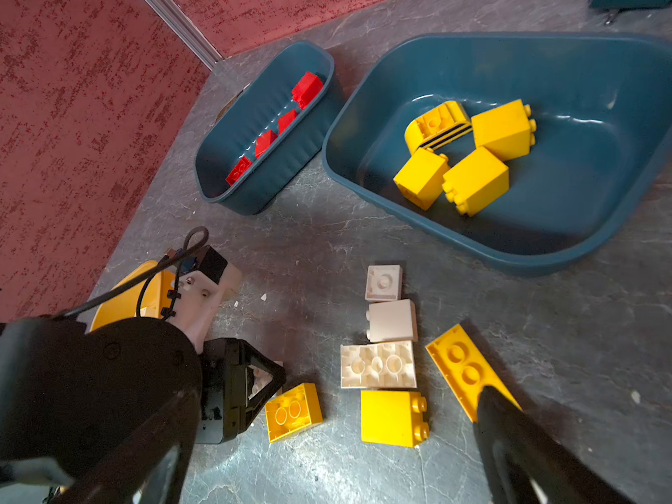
1. From the viewpoint of someone standing in front of the camera but facing away from the lens, on which side, left or right, does the yellow brick at 504,128 sit relative to the white lego at 375,366?
right
2. Reading this image like a line of English text, which would you reach first, the yellow brick at 504,128 or the white lego at 375,366?
the white lego
